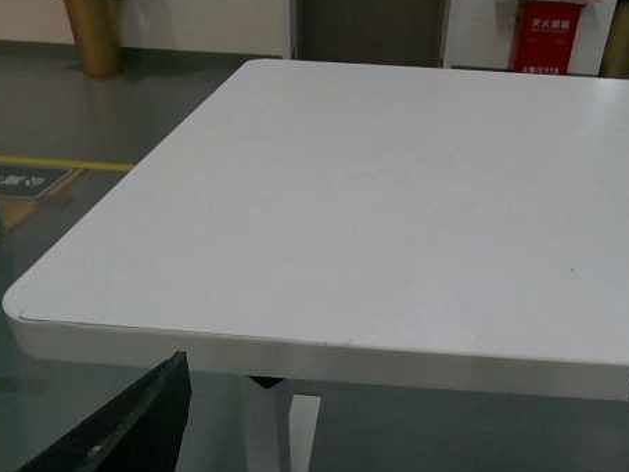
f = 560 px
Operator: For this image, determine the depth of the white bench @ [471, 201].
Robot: 40.5 cm
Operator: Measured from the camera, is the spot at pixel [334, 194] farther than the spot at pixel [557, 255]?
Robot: yes
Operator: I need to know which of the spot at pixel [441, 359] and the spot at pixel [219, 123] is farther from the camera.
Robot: the spot at pixel [219, 123]
